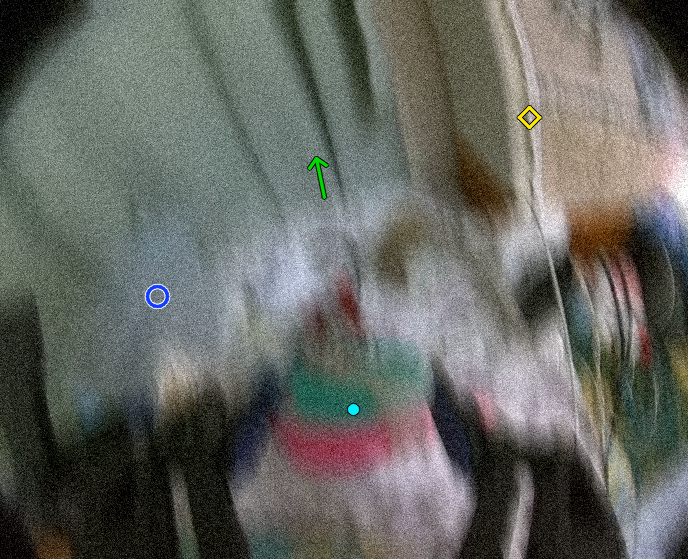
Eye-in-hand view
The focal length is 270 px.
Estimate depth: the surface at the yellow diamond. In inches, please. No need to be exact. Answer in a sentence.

I'd say 7 in.

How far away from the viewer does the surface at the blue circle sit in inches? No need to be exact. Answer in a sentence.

The surface at the blue circle sits about 10 in away.

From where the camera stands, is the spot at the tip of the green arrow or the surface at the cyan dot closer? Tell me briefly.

The surface at the cyan dot.

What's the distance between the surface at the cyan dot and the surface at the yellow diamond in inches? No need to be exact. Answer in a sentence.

It's about 12 in.

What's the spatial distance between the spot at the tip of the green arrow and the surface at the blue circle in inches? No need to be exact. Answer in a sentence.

That's roughly 12 in.

